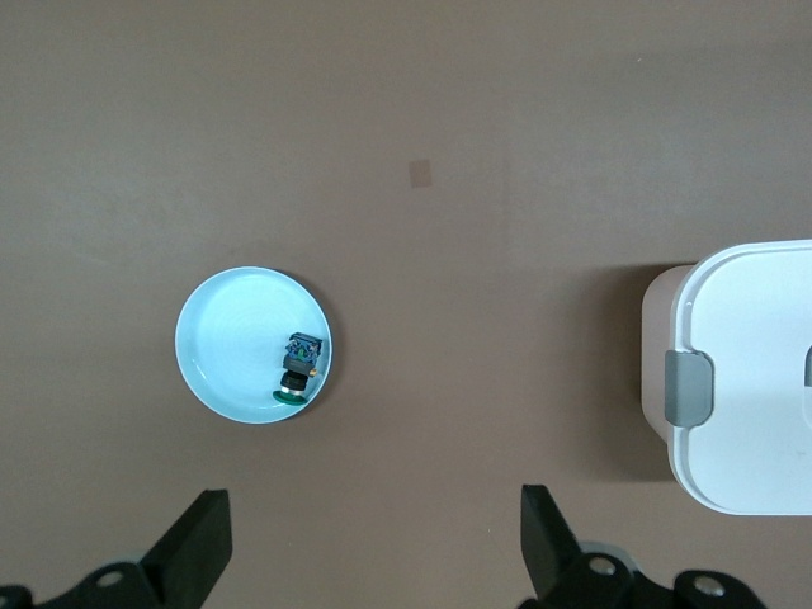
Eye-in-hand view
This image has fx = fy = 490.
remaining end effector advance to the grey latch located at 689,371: 9.7 inches
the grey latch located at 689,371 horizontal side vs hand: right
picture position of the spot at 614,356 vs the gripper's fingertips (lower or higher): higher
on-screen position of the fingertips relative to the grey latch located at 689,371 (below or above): below
